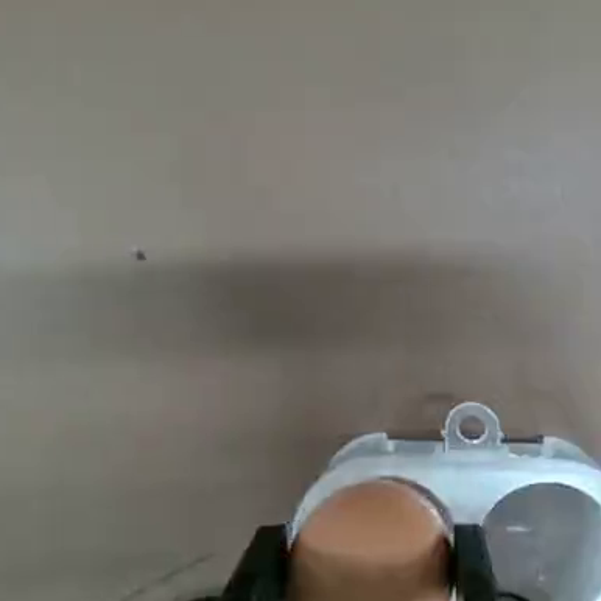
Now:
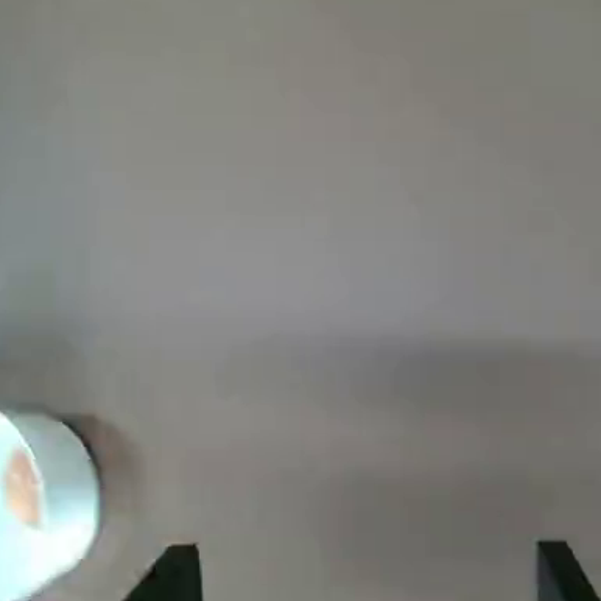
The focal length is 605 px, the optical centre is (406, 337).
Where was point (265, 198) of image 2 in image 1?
out of view
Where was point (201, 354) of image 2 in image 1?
out of view
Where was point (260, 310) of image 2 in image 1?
out of view
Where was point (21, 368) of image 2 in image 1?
out of view
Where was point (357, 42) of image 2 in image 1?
out of view
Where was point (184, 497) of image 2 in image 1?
out of view
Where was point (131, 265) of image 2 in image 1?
out of view
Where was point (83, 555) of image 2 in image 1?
out of view
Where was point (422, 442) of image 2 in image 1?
out of view
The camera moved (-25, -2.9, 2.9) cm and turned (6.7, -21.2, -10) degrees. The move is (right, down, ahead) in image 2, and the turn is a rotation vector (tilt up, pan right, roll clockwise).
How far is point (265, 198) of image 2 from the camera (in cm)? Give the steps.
Match in image 1: out of view, so can't triangulate
Depth by eye ~ 33.2 cm
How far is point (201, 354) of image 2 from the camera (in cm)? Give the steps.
Match in image 1: out of view, so can't triangulate
Depth by eye ~ 34.9 cm
